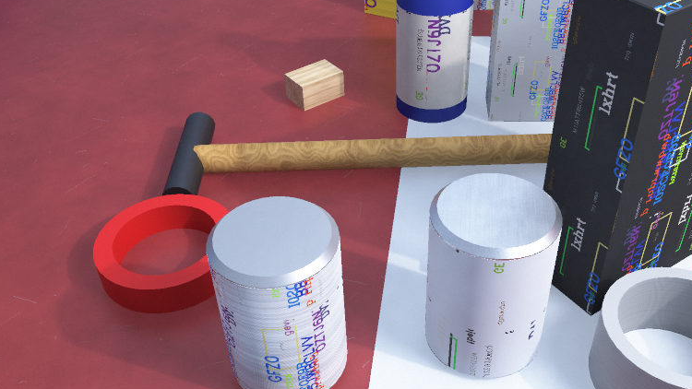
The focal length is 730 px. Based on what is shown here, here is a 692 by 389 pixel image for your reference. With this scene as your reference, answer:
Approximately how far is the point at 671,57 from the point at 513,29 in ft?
0.832

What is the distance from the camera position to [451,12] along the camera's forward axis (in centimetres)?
61.0

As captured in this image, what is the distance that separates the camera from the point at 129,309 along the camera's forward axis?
511 millimetres

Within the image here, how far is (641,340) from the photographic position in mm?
469

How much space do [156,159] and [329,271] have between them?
1.033ft

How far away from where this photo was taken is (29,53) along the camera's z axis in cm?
82.4

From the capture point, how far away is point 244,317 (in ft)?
1.293

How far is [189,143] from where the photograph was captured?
2.040ft

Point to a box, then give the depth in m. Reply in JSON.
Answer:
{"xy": [654, 119], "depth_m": 0.397}

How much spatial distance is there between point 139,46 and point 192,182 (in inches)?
12.09

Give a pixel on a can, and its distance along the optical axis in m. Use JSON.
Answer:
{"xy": [280, 298], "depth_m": 0.381}

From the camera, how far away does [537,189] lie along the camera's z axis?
421 millimetres

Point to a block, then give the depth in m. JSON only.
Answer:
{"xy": [315, 84], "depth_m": 0.695}

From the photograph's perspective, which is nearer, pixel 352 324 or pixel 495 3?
pixel 352 324

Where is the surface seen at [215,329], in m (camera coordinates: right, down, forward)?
(-0.089, 0.092, 0.493)

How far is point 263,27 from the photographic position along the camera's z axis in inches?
33.53

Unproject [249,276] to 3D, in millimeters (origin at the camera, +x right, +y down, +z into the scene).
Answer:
(-50, 42, 377)

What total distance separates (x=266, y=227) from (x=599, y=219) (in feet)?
0.668

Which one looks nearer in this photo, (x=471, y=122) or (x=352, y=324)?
(x=352, y=324)
